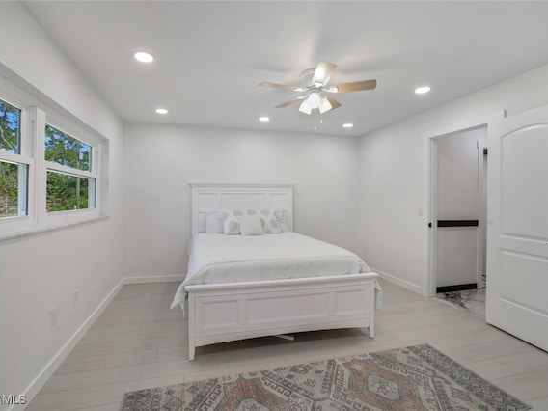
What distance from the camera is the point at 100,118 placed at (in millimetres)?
2895

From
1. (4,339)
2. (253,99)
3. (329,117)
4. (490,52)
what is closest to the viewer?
(4,339)

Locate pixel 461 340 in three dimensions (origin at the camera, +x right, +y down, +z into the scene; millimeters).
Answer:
(1689, 1212, 2431)

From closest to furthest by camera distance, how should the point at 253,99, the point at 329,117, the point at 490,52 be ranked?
the point at 490,52 → the point at 253,99 → the point at 329,117

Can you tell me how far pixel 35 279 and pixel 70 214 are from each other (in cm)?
92

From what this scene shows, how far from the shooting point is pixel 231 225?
3.79m

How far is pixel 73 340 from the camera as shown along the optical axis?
2.19 metres

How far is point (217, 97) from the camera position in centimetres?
299

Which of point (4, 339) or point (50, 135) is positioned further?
point (50, 135)

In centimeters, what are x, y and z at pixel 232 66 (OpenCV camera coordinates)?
(-36, -120, 228)

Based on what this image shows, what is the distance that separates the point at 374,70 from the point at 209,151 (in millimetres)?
2668

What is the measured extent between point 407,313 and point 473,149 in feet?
8.40

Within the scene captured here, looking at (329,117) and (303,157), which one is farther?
(303,157)

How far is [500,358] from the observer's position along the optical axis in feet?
7.08

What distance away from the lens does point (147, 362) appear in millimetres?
2030

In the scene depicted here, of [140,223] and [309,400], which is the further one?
[140,223]

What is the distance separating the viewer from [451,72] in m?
2.46

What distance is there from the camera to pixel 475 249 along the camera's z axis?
3.88m

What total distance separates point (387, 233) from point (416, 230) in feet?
2.00

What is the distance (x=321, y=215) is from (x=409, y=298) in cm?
188

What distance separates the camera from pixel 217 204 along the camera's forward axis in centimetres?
417

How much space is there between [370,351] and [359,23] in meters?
2.46

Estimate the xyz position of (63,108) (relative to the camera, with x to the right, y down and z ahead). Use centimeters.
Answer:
(-167, -77, 205)
